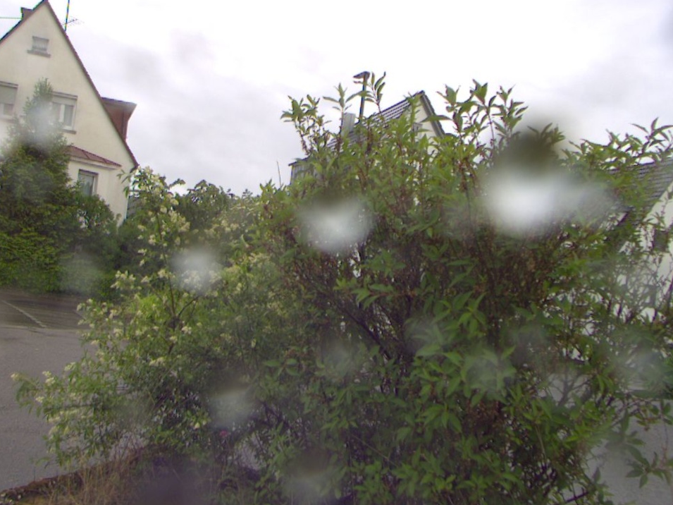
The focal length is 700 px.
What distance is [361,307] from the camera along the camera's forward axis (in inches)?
88.8

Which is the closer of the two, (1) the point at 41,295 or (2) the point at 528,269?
(2) the point at 528,269

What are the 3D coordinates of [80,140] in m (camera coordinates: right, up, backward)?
(-10.24, 4.34, -27.03)

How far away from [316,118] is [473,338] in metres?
0.93

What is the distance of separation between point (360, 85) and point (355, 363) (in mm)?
999

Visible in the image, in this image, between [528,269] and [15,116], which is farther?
[15,116]

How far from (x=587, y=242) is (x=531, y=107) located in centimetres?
56

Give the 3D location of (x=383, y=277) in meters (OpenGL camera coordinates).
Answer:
(0.17, -0.09, -2.59)

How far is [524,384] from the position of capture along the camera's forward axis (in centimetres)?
210

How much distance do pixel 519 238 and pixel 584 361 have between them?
58 centimetres

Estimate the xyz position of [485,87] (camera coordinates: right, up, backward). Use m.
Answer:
(0.45, 0.48, -2.21)

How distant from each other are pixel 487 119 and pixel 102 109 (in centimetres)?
2762

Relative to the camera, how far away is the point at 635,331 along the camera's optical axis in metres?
2.52

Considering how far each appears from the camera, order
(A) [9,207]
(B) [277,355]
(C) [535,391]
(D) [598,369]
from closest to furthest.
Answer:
(C) [535,391], (D) [598,369], (B) [277,355], (A) [9,207]

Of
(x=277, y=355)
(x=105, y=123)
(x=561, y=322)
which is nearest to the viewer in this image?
(x=561, y=322)

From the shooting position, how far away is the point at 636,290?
259 centimetres

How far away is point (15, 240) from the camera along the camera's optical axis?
2304 cm

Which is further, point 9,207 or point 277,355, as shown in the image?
point 9,207

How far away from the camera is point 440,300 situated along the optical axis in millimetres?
2204

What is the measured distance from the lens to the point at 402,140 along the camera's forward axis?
2547mm

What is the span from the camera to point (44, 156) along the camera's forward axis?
24.2 m

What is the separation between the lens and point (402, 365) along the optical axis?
2459mm

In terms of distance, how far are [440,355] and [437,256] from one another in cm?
35
